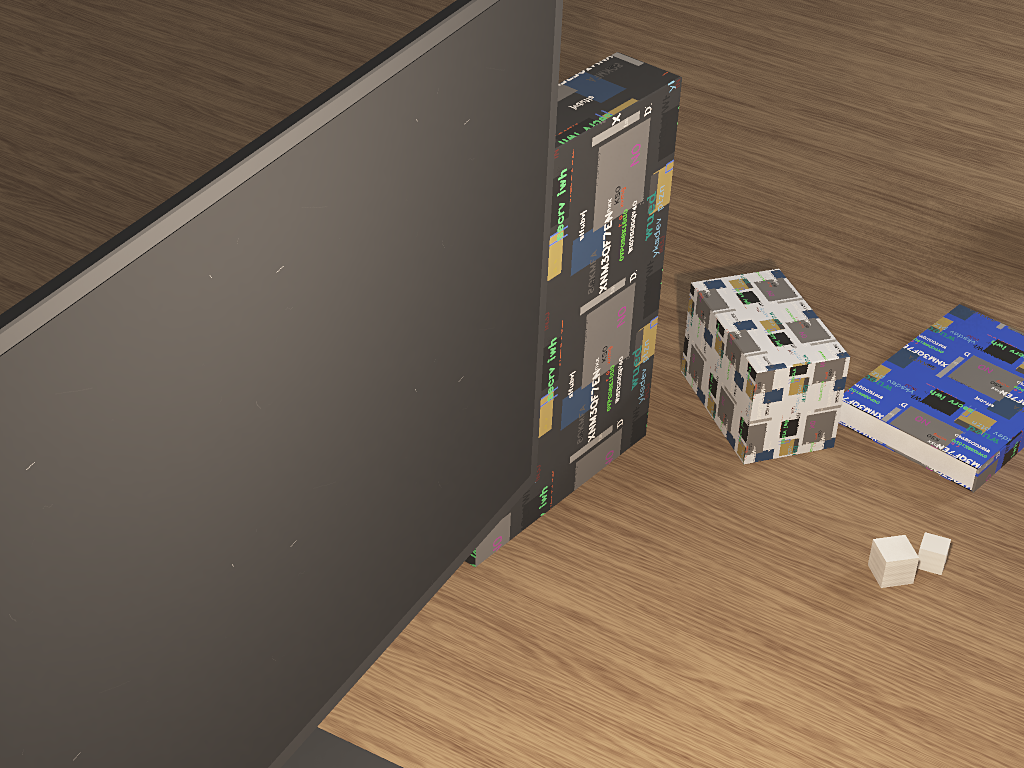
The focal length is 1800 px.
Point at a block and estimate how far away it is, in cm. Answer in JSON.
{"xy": [893, 561], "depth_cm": 117.9}
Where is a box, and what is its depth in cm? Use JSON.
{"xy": [763, 365], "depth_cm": 124.7}
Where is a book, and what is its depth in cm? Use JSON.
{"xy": [947, 398], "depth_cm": 132.7}
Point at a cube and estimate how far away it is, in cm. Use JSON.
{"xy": [933, 553], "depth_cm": 119.6}
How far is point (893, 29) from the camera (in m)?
1.88
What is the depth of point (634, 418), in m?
1.29
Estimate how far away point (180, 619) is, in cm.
79.3
